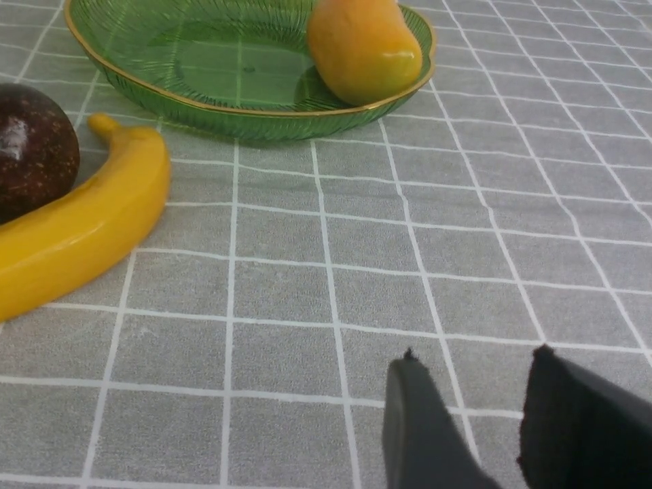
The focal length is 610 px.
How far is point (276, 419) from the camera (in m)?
0.243
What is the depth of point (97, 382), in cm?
24.7
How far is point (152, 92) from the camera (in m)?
0.357
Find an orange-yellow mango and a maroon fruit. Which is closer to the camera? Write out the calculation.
Orange-yellow mango: at (363, 47), depth ≈ 38.6 cm
Maroon fruit: at (7, 149), depth ≈ 28.0 cm
Comparison: 28.0 < 38.6
Answer: maroon fruit
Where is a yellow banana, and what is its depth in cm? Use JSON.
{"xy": [7, 264], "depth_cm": 25.1}
